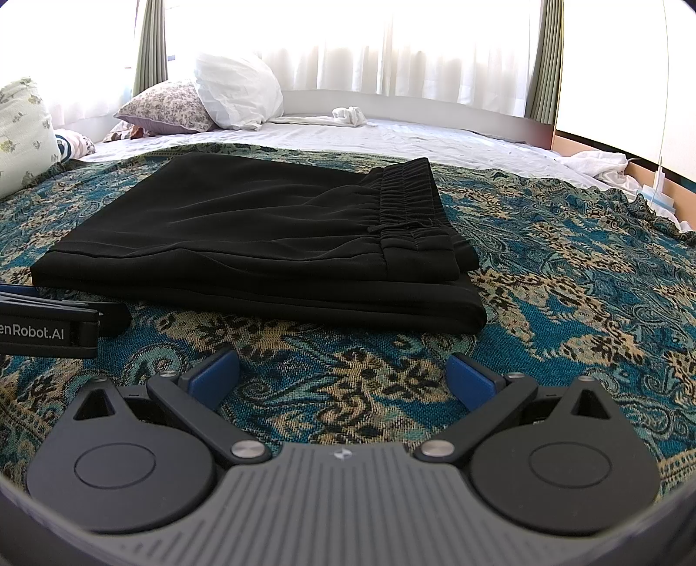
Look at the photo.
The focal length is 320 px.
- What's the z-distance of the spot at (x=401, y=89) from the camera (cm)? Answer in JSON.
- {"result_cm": 142.5}
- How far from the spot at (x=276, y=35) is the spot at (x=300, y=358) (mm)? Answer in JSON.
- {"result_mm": 1775}
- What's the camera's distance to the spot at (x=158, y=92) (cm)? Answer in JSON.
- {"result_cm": 92.4}
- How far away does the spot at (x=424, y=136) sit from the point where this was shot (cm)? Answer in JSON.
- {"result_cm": 100.6}
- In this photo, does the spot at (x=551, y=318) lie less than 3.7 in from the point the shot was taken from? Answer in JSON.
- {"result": false}
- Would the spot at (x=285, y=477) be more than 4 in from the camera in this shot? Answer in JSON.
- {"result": false}
